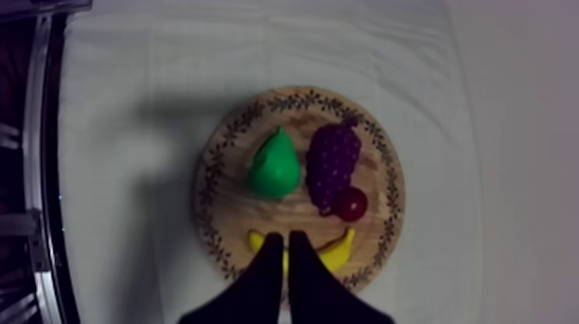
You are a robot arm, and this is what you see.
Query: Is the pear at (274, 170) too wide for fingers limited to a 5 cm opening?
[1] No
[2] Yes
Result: [2]
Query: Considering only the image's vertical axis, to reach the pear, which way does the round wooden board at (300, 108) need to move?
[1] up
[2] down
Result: [2]
